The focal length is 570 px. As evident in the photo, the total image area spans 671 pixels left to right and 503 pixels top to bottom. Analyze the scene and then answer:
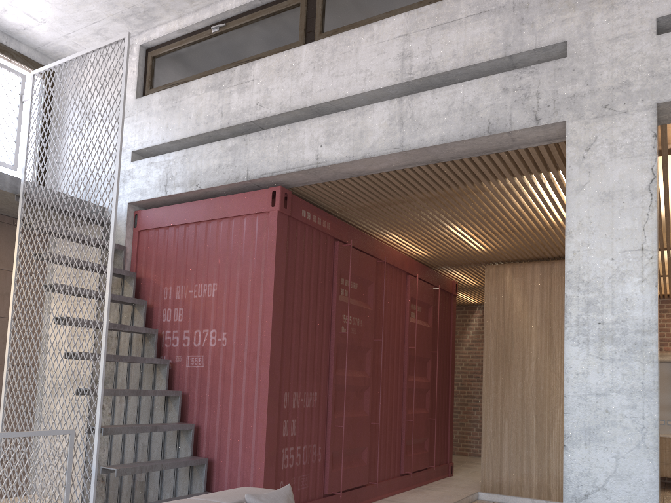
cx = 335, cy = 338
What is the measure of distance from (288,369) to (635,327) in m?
2.90

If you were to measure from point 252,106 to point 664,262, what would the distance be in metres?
5.75

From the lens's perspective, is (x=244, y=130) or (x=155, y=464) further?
(x=244, y=130)

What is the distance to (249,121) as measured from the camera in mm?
5263

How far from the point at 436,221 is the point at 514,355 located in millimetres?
2482

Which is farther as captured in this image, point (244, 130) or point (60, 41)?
point (60, 41)

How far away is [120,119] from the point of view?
464 cm

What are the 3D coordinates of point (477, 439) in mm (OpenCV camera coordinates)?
(2918, 2081, 11821)

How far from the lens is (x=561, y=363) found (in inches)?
290

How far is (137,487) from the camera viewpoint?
5556mm

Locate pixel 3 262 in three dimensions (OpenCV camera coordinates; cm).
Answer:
(-351, -80, 607)

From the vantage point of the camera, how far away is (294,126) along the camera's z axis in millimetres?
4987

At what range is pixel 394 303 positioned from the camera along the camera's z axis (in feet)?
23.9

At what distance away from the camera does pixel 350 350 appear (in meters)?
6.28

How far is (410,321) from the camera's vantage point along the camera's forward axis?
301 inches

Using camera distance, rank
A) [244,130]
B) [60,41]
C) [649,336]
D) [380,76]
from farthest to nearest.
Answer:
[60,41], [244,130], [380,76], [649,336]

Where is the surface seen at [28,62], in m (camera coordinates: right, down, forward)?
(-3.48, -3.12, 6.50)

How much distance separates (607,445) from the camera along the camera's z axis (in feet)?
11.5

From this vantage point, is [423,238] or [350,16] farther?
[423,238]

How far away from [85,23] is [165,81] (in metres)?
1.04

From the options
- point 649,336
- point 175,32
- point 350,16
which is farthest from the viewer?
point 175,32

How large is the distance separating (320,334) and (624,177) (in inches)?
121

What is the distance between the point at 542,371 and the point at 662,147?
3791 mm
